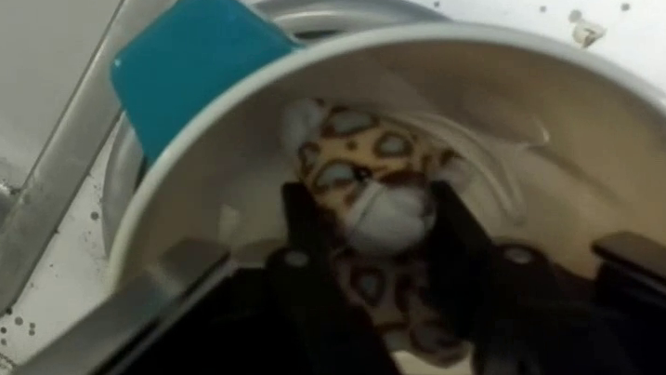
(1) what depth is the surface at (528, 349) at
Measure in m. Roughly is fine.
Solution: It's 0.10 m away.
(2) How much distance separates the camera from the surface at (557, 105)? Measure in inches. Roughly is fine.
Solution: I'd estimate 6 in.
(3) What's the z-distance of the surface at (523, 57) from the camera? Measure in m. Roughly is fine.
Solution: The surface at (523, 57) sits about 0.13 m away.
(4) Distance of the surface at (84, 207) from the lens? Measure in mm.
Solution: Close to 213 mm.
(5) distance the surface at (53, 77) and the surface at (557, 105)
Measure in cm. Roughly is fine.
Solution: I'd say 21 cm.
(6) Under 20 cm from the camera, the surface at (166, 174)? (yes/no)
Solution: Yes
